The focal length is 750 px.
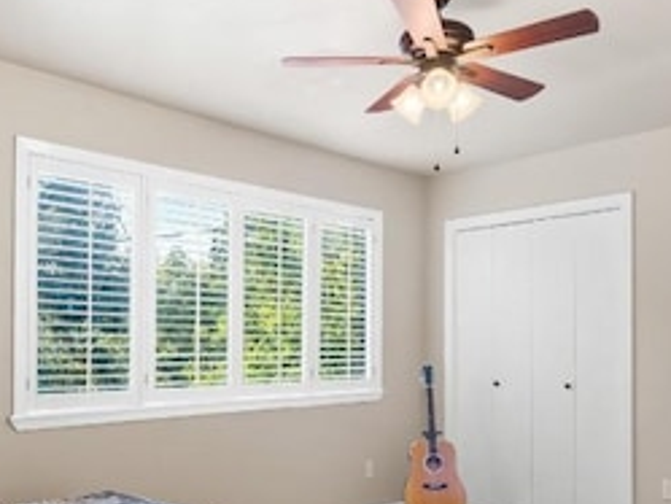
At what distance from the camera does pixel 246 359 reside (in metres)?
4.37

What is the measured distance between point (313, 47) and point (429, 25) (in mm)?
922

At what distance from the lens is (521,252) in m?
5.21

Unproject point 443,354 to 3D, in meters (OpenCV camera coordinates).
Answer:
(0.80, 0.79, 5.53)

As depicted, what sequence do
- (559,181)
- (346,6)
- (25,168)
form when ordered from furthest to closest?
(559,181), (25,168), (346,6)

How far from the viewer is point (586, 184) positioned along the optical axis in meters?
4.92

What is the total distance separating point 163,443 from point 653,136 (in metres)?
3.37

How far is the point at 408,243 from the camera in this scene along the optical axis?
18.3 feet

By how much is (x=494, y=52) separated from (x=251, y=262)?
2.25m

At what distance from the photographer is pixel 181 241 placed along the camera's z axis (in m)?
4.13

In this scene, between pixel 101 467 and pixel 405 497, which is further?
pixel 405 497

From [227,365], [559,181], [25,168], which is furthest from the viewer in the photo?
[559,181]

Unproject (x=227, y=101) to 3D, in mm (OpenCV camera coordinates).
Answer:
(-562, -750, 4017)

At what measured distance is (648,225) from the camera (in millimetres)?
4620

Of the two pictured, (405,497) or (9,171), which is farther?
(405,497)

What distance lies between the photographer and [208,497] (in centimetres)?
402

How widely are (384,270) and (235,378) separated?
1.53 m

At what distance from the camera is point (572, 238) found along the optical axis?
4.97m

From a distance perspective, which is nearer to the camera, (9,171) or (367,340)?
(9,171)

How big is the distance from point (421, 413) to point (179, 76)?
120 inches

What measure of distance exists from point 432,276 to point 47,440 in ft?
10.3

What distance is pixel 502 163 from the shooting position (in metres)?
5.36

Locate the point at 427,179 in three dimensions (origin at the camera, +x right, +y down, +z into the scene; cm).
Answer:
(68, -50, 575)
